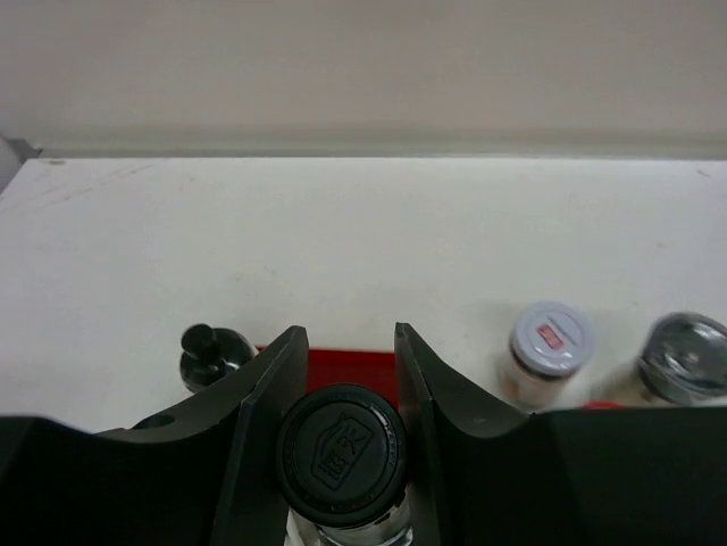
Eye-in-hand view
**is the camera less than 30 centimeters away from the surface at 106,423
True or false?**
false

